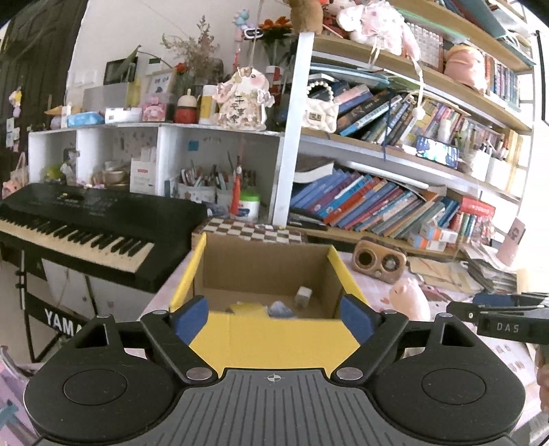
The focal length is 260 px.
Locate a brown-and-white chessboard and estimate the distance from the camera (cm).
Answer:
[254, 229], 66.9 cm

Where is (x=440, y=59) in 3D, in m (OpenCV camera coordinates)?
(0.564, -0.608, 0.580)

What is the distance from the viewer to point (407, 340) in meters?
0.08

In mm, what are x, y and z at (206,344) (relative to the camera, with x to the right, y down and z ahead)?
(-78, 120, 263)

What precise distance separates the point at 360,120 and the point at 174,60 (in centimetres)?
75.8

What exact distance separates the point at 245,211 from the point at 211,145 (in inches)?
13.69

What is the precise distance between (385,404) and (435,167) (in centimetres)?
80.1

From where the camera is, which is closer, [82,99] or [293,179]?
[293,179]

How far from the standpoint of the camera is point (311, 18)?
47.5 cm

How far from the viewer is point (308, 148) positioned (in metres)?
0.89

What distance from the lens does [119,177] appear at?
831mm

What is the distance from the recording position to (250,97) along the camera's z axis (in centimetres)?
59.0

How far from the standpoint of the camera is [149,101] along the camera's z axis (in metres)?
0.67

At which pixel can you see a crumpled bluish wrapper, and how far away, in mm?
(280, 309), 402 mm

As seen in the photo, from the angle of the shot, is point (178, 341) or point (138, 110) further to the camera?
point (138, 110)

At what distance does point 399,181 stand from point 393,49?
1.378ft

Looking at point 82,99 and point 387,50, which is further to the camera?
point 82,99

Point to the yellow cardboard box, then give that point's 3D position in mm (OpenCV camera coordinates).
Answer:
(275, 340), at (-1, 113, 266)

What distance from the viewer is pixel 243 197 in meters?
0.78

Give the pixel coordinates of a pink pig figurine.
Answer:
(408, 297)

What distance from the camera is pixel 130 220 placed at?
2.002 feet
